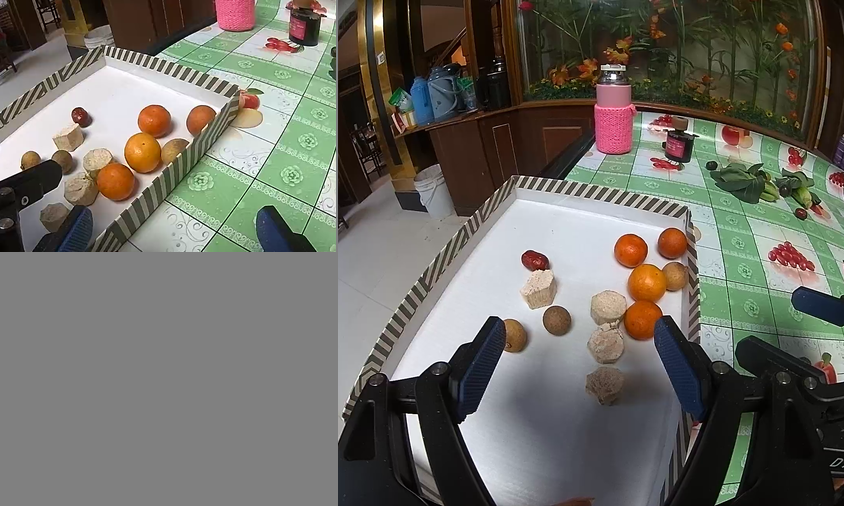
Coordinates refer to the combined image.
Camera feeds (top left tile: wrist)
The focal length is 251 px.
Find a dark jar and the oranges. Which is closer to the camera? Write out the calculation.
Dark jar: at (305, 23), depth ~ 34.7 cm
Oranges: at (142, 152), depth ~ 20.7 cm
Comparison: 20.7 < 34.7
Closer to the camera: oranges
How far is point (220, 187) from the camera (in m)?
0.207
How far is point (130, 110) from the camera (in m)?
0.286
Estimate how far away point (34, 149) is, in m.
0.258
